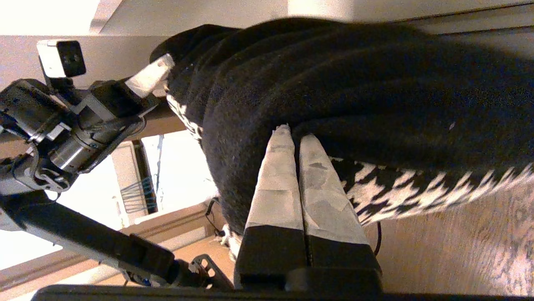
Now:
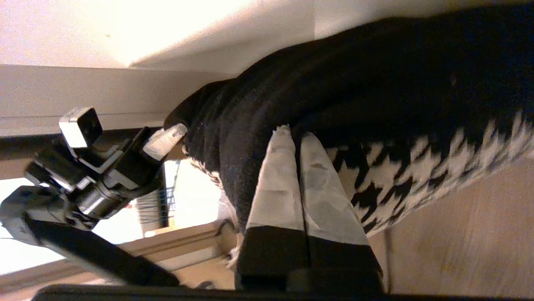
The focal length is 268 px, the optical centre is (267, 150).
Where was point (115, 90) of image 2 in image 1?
[87, 53]
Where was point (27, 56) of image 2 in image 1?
out of view
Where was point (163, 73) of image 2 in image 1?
[138, 34]
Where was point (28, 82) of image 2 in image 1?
out of view
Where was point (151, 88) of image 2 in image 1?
[126, 52]
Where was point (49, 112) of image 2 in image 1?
[13, 76]
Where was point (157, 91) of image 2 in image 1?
[133, 54]
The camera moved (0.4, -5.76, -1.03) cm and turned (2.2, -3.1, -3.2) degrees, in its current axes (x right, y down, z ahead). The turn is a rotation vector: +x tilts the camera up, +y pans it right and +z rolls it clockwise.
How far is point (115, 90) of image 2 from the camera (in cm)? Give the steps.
Match in image 1: (87, 53)
Lens distortion: small
Corrected for the turn = (87, 53) rotated by (-2.2, 3.1, 3.2) degrees = (115, 58)
Shift in y = 58 − 90 = -32 px
Pixels from centre = 58 − 150 = -92 px
Depth = (focal length × move down − pixels from centre × move ahead) / shift = (268 × (-5.76) − (-92) × (-1.03)) / (-32) = (-1543.68 − 94.76) / (-32) = -1638.44 / (-32) = 51.2 cm
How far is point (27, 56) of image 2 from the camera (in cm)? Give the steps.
Match in image 1: out of view, so can't triangulate
Depth ≈ 42.2 cm
